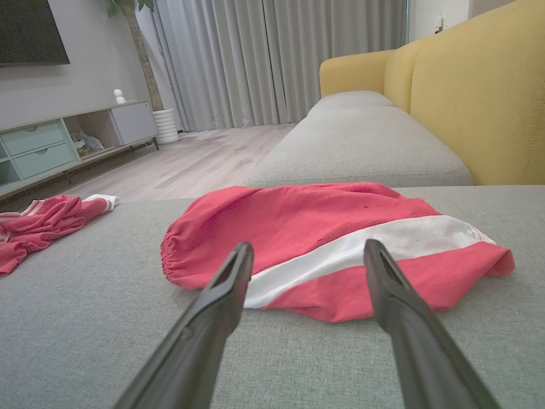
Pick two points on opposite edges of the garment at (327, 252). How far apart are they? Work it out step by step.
True size ~ 29.7 cm
Opposite edges: (162, 258), (502, 247)
Apparent size = sqrt((502 - 162)**2 + (258 - 247)**2) = 340 px
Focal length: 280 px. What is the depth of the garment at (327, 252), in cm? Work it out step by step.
Depth = focal length * true size / apparent size = 280 * 29.7 / 340 = 24.5 cm
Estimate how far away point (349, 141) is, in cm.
79.7
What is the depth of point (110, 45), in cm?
272.3
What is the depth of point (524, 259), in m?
0.256
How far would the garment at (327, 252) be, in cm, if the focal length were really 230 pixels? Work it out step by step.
Depth = focal length * true size / apparent size = 230 * 29.7 / 340 = 20.1 cm
